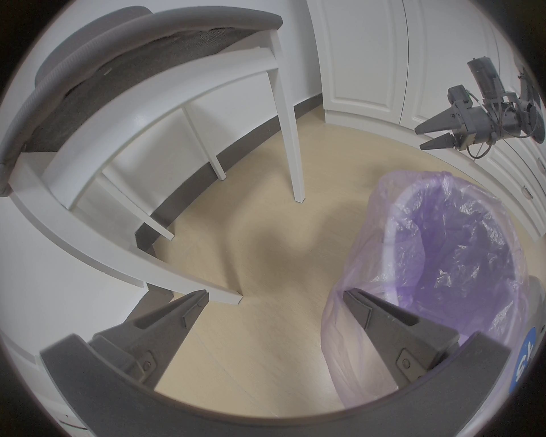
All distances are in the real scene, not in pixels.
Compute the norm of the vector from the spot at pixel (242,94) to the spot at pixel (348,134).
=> approx 53.6 cm
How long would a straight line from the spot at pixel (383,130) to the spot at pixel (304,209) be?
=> approx 61.4 cm
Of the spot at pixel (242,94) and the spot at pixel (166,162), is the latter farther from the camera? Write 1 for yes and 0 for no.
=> 0
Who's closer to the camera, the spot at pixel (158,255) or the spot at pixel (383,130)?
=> The closer one is the spot at pixel (158,255).
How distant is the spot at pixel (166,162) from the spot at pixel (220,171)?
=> About 21.9 cm.
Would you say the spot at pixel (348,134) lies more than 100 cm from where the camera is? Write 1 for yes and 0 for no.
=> 0
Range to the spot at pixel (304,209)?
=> Maybe 43.4 cm.
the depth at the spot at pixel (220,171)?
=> It's roughly 58.6 cm from the lens.
